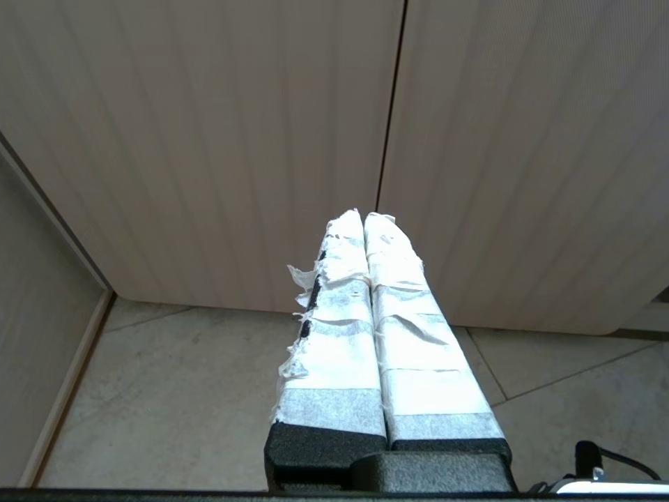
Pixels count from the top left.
What distance is there between the spot at pixel (653, 438) and the spot at pixel (575, 340)? In millimeters, please.
182

Give the depth of the spot at pixel (168, 127) relative to the camera. In millimeters, please.
469

Tell which is farther away: the spot at pixel (330, 182) or the spot at pixel (183, 435).
spot at pixel (183, 435)

Tell me if the spot at pixel (518, 102) is nearer to the camera than 880 millimeters. Write 1 for yes and 0 for no.
1

